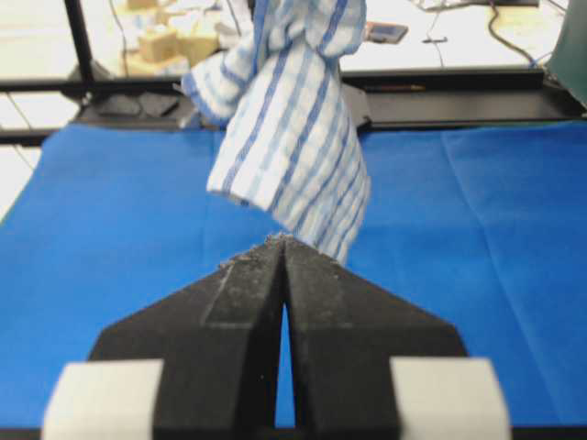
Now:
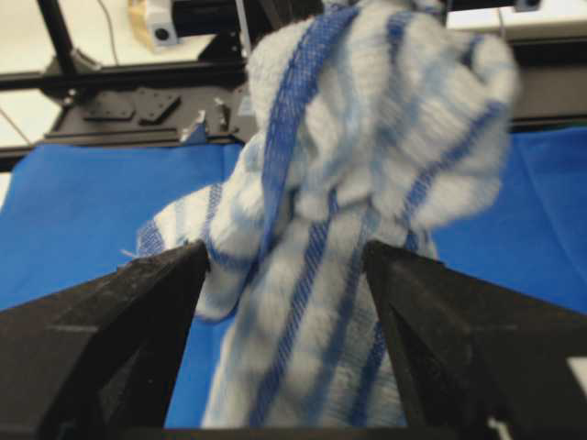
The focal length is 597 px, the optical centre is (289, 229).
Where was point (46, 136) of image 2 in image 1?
[69, 122]
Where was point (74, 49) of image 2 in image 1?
[93, 60]
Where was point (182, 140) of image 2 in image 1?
[181, 126]
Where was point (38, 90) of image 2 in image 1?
[59, 93]
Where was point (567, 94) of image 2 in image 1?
[483, 108]
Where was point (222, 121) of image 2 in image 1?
hidden
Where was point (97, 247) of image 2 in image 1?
[114, 194]
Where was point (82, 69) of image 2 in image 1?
[98, 77]
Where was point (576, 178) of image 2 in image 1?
[483, 159]
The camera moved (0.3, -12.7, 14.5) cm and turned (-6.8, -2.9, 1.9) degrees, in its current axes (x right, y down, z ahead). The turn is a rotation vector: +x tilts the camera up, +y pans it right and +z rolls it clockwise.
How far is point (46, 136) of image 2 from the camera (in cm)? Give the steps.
Same point in image 1: (69, 122)
Lens distortion: small
Without the rotation = (69, 122) rotated by (6.8, 2.9, -1.9) degrees = (93, 57)
Shift in y = 57 - 136 = -79 px
Pixels from centre = 57 - 229 = -172 px
Depth = (focal length * move down - pixels from centre * move ahead) / shift = (597 * (-12.7) - (-172) * 14.5) / (-79) = (-7581.9 - (-2494)) / (-79) = -5087.9 / (-79) = 64.4 cm
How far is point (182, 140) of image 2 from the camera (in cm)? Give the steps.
Same point in image 1: (181, 126)
Lens distortion: small
Without the rotation = (181, 126) rotated by (6.8, 2.9, -1.9) degrees = (205, 56)
Shift in y = 56 - 140 = -84 px
Pixels from centre = 56 - 229 = -173 px
Depth = (focal length * move down - pixels from centre * move ahead) / shift = (597 * (-12.7) - (-173) * 14.5) / (-84) = (-7581.9 - (-2508.5)) / (-84) = -5073.4 / (-84) = 60.4 cm
